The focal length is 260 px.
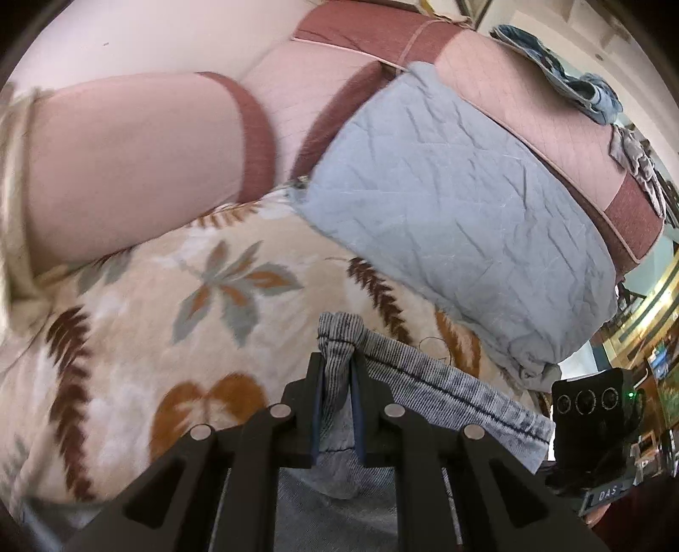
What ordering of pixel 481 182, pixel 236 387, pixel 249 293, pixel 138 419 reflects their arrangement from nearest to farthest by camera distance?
pixel 138 419
pixel 236 387
pixel 249 293
pixel 481 182

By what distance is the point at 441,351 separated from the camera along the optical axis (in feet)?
1.134

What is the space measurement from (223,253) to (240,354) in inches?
5.83

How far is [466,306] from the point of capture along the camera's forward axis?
40.4cm

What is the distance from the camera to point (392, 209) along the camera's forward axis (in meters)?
0.393

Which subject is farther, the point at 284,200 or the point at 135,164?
the point at 284,200

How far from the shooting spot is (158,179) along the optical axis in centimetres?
25.4

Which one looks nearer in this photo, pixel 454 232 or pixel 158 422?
pixel 158 422

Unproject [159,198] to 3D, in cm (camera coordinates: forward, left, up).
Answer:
(26.9, 22.9, 12.3)

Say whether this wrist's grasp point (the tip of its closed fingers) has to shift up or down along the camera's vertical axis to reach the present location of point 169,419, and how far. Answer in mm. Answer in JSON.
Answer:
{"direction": "down", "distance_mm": 68}

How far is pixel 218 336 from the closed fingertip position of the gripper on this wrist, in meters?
0.153

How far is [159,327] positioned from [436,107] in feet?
1.638

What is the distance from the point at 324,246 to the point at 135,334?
296 millimetres

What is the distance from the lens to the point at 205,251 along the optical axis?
0.305 meters

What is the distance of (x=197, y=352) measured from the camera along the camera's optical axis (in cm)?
21.3

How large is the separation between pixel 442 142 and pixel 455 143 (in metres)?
0.021

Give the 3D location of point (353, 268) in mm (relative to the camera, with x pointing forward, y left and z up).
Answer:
(395, -28, 36)

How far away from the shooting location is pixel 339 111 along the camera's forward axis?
0.409 metres

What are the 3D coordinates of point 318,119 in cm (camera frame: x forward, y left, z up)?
(41.8, 3.2, 32.9)

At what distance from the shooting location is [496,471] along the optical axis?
0.158 feet

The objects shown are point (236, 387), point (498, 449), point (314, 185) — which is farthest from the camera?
point (314, 185)

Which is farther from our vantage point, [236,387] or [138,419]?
[236,387]

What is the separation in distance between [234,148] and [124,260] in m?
0.232

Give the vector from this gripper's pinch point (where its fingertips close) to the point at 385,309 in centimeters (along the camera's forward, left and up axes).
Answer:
(22.9, -7.0, 1.0)

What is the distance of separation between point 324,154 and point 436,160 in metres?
0.198

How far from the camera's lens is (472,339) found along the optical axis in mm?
391

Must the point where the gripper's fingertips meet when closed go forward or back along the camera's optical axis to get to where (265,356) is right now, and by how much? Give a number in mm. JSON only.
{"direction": "forward", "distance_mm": 109}
